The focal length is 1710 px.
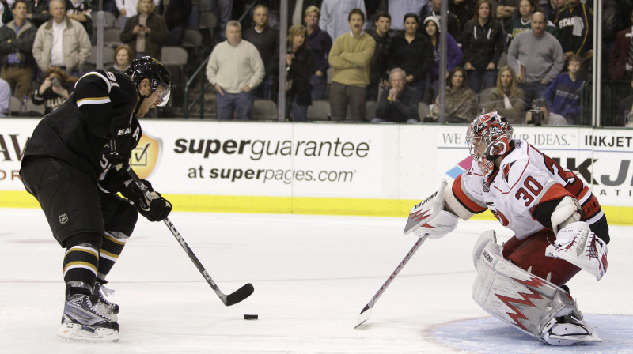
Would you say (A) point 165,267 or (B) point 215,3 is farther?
(B) point 215,3

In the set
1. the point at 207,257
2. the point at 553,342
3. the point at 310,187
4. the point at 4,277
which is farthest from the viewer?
the point at 310,187

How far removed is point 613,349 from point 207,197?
1046 centimetres

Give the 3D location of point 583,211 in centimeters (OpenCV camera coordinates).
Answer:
(100, 13, 641)

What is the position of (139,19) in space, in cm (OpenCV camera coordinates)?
(-182, -162, 1761)

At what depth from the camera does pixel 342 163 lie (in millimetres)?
16031

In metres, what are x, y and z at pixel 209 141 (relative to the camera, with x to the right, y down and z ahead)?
(-1.02, -0.34, 16.34)

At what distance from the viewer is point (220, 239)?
12.4 m

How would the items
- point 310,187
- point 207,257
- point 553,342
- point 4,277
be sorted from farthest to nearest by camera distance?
1. point 310,187
2. point 207,257
3. point 4,277
4. point 553,342

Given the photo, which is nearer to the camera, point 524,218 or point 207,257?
point 524,218

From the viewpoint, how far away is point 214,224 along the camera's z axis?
14.1 metres

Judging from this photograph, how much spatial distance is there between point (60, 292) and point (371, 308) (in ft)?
6.01

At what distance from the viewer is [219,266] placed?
996 centimetres

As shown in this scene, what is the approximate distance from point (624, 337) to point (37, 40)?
39.5 feet

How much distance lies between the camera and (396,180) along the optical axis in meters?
16.0

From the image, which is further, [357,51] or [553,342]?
[357,51]

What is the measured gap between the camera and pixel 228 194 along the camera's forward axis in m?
16.2

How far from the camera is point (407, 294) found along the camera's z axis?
837cm

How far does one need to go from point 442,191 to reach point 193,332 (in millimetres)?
1271

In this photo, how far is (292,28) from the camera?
1689 centimetres

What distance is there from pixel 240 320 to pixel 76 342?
3.76ft

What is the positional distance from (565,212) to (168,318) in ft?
6.12

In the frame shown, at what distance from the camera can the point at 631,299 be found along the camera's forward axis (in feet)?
26.9
